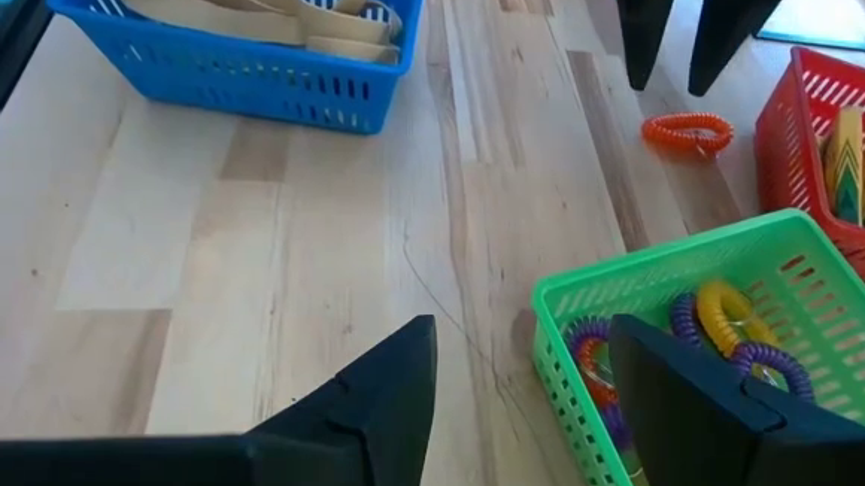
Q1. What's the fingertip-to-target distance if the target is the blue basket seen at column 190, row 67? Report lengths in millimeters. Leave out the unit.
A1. 222

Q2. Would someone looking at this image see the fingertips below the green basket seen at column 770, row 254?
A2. yes

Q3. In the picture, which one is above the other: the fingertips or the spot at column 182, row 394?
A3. the fingertips

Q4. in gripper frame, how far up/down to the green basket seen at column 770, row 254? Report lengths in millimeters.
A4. down by 30

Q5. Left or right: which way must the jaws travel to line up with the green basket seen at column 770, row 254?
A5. right

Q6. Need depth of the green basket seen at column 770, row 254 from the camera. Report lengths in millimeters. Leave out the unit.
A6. 238

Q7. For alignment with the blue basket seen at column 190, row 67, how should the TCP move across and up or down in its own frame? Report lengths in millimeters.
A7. left by 153, then up by 57

